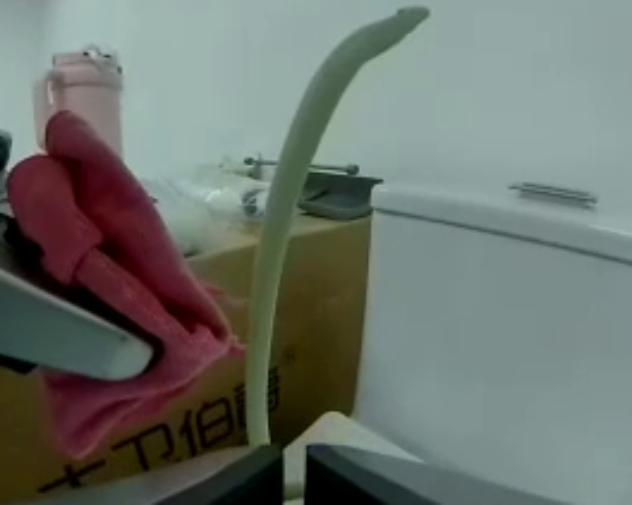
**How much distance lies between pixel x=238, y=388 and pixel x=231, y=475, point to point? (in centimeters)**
About 41.5 centimeters.

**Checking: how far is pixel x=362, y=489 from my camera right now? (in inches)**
I'd say 2.9 inches.

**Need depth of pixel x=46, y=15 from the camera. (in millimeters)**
I'd say 1965 millimeters.

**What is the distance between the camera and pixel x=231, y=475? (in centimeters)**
About 8.0 centimeters.

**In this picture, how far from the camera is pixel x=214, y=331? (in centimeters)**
Somewhere near 15.2 centimeters.

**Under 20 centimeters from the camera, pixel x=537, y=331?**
No

